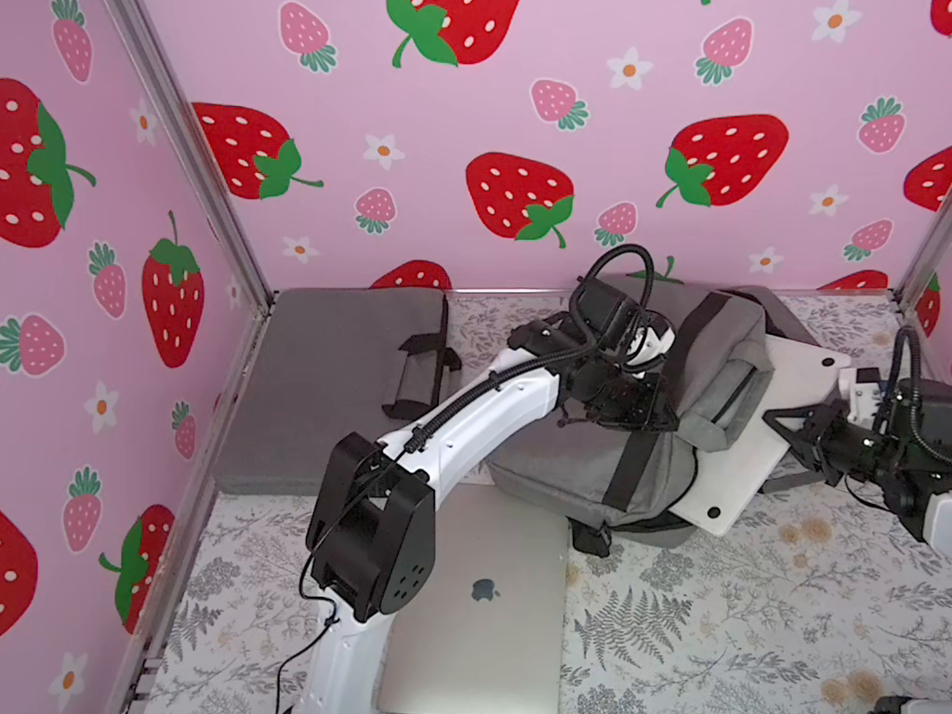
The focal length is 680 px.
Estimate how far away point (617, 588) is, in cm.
89.8
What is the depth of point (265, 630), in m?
0.865
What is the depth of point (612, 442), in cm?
89.0
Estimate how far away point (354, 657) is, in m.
0.584
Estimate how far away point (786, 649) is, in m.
0.847
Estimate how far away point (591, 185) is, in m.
1.108
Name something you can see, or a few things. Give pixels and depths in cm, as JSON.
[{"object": "grey zippered laptop sleeve", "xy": [318, 360], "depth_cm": 108.8}]
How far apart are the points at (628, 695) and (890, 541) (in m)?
0.423
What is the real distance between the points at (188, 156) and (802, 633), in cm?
108.7
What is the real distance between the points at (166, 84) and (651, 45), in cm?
66.7
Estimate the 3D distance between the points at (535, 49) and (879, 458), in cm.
68.7
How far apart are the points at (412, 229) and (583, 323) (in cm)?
58.1
